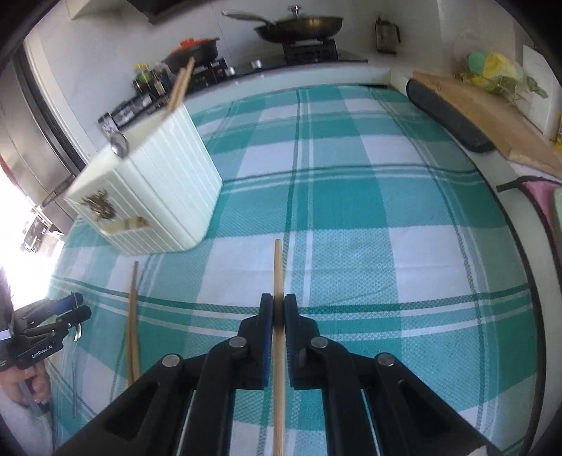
depth reading for the holder at x=158, y=189: 16.4 centimetres
depth at the surface at x=152, y=260: 23.5 centimetres
larger camera distance the surface at x=258, y=90 or the loose chopsticks at x=132, y=316: the surface at x=258, y=90
